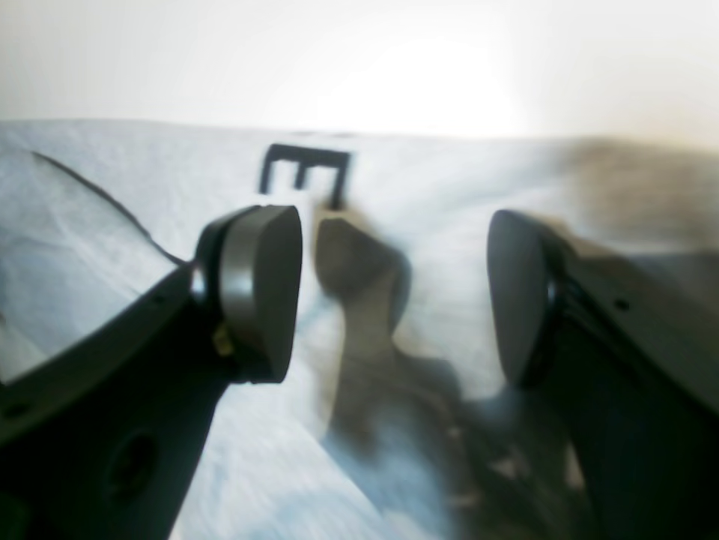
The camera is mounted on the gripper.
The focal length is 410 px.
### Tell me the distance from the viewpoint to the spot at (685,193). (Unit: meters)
0.091

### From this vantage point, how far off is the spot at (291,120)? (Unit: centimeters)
16.7

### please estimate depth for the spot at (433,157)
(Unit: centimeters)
13.0

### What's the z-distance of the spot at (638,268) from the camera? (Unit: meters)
0.099

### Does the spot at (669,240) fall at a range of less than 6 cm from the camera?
No

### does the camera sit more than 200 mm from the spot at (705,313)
No

